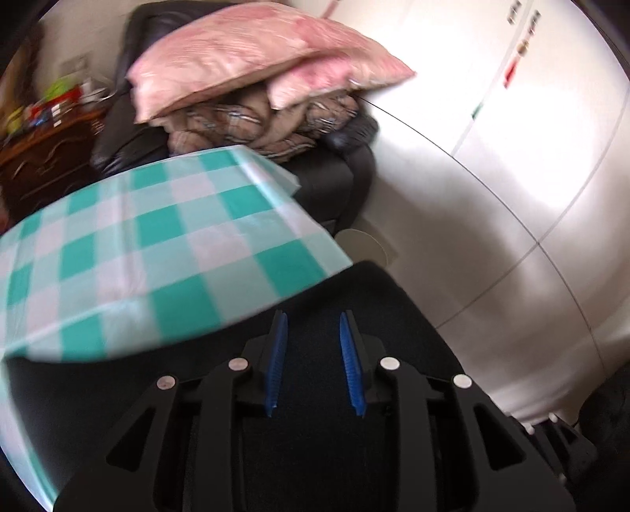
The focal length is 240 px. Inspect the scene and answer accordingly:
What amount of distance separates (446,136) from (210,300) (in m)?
0.81

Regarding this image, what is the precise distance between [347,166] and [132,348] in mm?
776

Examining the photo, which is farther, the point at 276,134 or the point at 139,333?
the point at 276,134

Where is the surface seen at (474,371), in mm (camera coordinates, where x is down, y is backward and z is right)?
(497, -834, 713)

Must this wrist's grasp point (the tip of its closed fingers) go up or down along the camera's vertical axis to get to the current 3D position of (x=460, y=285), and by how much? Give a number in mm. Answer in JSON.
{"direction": "down", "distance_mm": 60}

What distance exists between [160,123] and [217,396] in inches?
22.03

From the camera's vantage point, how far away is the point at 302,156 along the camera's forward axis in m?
0.68

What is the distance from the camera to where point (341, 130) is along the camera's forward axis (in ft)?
2.33

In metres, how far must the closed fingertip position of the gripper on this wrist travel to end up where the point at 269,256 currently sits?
0.13

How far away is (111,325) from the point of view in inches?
5.98

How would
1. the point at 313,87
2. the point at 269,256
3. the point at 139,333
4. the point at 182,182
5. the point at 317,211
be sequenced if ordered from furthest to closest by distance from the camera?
the point at 317,211 → the point at 313,87 → the point at 182,182 → the point at 269,256 → the point at 139,333

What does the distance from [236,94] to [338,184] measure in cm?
41.6

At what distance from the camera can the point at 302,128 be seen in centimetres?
63.2

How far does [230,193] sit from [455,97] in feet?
2.45

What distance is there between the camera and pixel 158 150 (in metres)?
0.40

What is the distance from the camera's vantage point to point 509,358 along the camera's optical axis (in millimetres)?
682

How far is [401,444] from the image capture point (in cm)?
4.5

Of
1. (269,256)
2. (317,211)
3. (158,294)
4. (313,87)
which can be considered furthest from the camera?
(317,211)

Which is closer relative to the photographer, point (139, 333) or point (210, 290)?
point (139, 333)

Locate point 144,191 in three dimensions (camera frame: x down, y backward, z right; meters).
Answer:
(-0.091, -0.257, -0.224)

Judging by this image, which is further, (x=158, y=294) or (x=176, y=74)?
(x=176, y=74)

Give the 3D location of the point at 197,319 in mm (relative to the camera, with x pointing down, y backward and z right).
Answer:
(50, -185, -99)

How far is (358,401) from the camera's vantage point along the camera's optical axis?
0.07 m

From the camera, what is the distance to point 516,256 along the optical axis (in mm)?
590

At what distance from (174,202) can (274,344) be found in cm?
25.0

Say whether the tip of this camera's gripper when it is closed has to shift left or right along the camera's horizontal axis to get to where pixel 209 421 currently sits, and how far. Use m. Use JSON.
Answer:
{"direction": "left", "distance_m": 0.028}

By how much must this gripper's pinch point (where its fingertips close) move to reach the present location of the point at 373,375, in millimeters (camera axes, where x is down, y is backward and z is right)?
(6, 53, 21)
